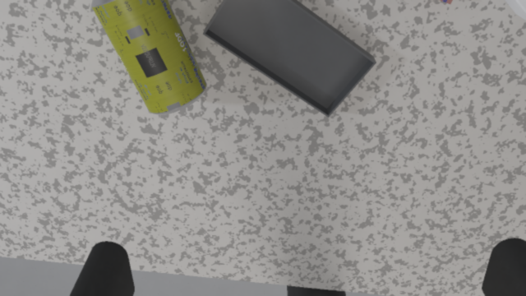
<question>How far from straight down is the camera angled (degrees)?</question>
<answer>31°.</answer>
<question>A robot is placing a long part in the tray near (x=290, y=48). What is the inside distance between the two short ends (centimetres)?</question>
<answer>16 cm.</answer>
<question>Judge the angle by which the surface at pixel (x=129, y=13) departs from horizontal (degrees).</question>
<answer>12°.</answer>
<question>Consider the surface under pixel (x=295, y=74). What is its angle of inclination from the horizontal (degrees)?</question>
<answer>0°.</answer>
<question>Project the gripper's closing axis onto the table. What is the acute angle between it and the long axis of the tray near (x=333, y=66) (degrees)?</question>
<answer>36°.</answer>
